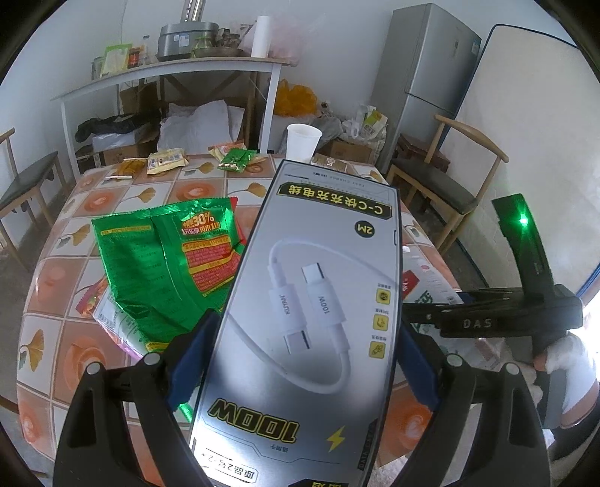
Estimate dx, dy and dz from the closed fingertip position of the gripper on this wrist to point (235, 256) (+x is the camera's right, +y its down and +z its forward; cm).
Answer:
(-7.3, -3.1, 12.1)

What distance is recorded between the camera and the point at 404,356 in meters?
0.09

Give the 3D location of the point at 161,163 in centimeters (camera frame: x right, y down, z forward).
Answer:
(-27.7, -17.8, 37.5)

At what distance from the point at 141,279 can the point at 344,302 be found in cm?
17.2

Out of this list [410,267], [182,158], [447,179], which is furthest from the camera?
[447,179]

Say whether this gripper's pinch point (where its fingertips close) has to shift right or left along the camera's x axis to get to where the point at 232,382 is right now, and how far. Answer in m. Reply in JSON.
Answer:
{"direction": "left", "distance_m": 0.028}

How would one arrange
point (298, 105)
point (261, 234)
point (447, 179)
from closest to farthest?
point (261, 234)
point (447, 179)
point (298, 105)

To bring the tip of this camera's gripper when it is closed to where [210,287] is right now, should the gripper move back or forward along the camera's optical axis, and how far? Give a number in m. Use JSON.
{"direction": "forward", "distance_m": 0.087}

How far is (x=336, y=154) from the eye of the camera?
4.599ft

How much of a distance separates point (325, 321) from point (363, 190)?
3.29 inches

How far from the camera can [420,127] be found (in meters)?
1.43

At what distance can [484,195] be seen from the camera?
106.7 cm

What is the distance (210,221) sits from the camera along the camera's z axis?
246 millimetres

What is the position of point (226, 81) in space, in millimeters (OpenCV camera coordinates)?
(-547, -1263, 1287)

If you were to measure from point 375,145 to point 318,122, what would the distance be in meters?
0.51

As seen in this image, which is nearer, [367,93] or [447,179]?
[447,179]

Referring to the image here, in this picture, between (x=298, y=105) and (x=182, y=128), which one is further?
(x=298, y=105)

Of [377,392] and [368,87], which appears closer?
[377,392]

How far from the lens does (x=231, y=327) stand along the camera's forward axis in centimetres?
9.3

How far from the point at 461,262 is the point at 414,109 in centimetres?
114.6

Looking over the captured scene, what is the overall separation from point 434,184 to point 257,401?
1.00 meters

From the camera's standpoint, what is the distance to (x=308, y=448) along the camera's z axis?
67mm

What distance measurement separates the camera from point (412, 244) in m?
0.35

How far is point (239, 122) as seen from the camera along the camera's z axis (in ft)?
4.11

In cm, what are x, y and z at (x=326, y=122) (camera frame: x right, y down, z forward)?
(16.4, -81.6, 127.5)

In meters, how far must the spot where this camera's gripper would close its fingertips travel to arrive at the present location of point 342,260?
0.04

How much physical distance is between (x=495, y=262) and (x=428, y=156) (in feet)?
2.42
